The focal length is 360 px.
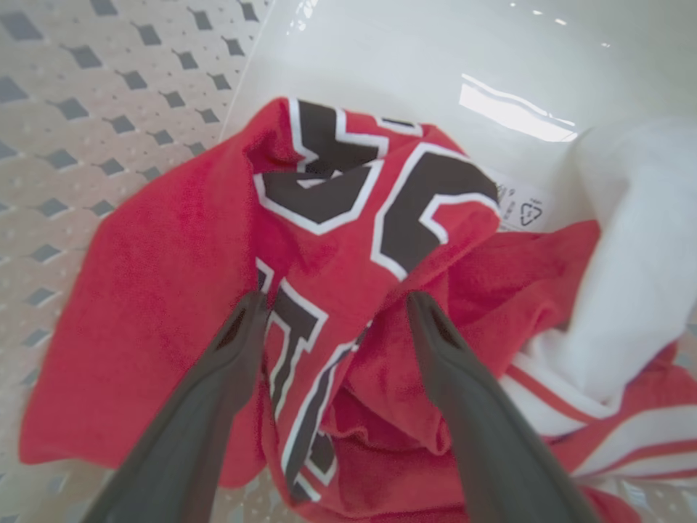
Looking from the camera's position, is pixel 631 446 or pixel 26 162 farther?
pixel 631 446

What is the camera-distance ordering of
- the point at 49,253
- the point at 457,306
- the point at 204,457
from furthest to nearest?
the point at 457,306, the point at 49,253, the point at 204,457

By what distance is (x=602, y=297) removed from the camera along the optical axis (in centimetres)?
10.0

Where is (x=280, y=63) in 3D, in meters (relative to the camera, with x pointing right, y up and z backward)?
(-0.026, 0.076, -0.133)

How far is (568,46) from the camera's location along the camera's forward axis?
0.423ft

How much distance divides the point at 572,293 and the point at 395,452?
2.64 inches

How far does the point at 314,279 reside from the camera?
97 millimetres

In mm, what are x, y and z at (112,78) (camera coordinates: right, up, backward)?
(-57, 44, -82)

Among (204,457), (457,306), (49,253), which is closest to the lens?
(204,457)

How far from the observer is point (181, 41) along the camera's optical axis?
0.097m

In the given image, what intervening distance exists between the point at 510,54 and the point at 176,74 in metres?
0.118

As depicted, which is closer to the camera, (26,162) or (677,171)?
(26,162)

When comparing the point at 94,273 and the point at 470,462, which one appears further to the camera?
the point at 94,273

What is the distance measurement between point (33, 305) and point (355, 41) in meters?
0.134

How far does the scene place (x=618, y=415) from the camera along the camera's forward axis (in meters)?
0.103

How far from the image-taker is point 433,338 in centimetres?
8.3

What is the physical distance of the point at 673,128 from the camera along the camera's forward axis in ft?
0.343

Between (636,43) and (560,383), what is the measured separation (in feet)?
0.414

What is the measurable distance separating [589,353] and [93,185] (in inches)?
5.57

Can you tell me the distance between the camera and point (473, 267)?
11.8 cm

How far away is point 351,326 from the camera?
3.57 inches

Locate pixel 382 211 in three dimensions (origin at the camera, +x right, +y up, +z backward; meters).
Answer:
(0.009, 0.013, -0.094)
